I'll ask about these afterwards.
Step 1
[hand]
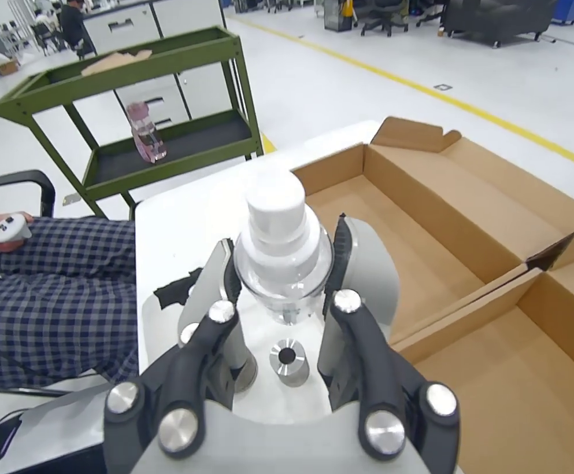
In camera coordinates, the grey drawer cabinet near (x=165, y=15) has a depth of 1.39 meters.
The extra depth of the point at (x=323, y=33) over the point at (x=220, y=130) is 2.31 meters.
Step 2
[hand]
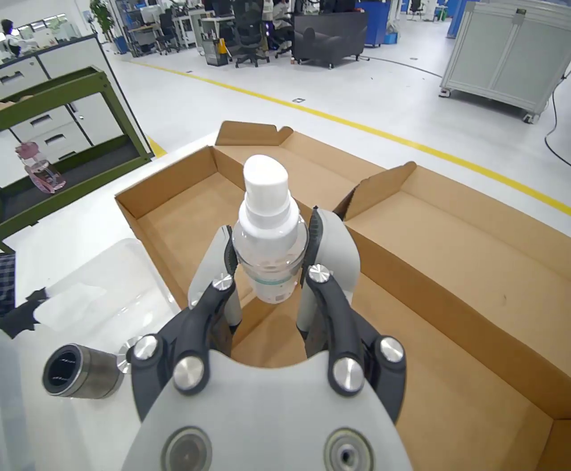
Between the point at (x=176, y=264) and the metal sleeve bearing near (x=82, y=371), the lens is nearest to the metal sleeve bearing near (x=82, y=371).
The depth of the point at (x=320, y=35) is 2.39 meters.
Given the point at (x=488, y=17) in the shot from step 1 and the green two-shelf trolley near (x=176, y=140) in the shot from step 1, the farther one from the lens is the point at (x=488, y=17) in the shot from step 1.
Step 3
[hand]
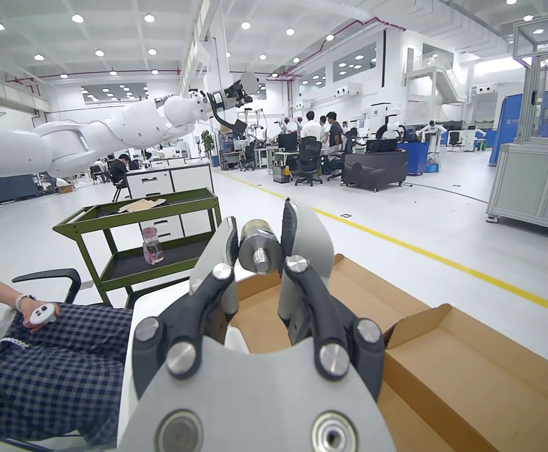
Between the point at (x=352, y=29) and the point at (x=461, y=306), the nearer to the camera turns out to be the point at (x=461, y=306).
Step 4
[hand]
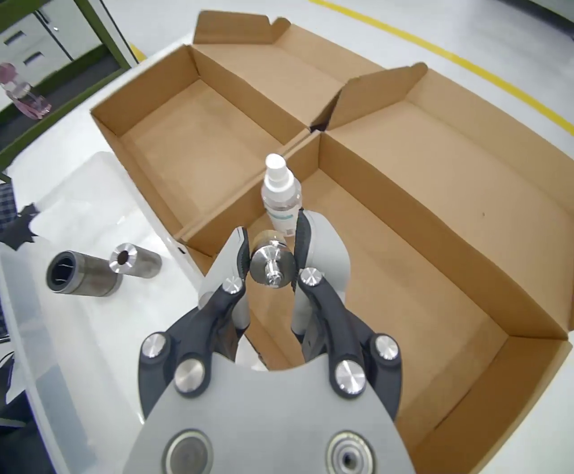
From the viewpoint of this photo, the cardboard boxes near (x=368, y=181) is 0.25 meters away.
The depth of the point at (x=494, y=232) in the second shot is 0.31 meters.
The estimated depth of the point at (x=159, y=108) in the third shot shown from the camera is 0.54 meters.
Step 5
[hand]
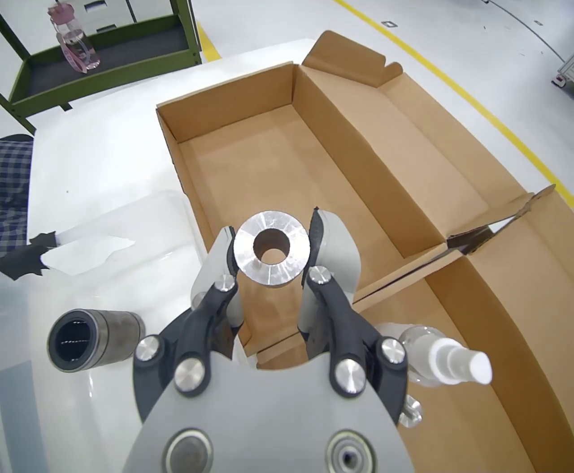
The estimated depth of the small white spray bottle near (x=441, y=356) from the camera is 0.11 meters.
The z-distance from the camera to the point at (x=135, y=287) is 0.25 meters.
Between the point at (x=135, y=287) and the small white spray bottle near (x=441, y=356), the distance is 0.30 meters.
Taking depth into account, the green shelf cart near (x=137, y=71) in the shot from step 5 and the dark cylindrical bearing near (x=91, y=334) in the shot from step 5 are 0.83 meters apart.
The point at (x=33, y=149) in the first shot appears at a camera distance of 2.23 meters.
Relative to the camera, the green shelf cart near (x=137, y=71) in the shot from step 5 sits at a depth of 0.66 meters.
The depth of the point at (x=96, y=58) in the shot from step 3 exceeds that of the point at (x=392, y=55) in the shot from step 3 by 0.79 meters.
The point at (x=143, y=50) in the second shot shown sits 4.43 meters from the camera.
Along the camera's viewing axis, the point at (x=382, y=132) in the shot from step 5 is 0.27 meters out.
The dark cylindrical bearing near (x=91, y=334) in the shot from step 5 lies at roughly 0.17 meters from the camera.
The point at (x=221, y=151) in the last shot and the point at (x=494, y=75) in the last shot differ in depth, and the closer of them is the point at (x=221, y=151) in the last shot.
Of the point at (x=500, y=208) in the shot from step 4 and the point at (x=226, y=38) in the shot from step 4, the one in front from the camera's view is the point at (x=500, y=208) in the shot from step 4.
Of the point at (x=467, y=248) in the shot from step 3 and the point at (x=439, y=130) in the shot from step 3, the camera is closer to the point at (x=467, y=248) in the shot from step 3.
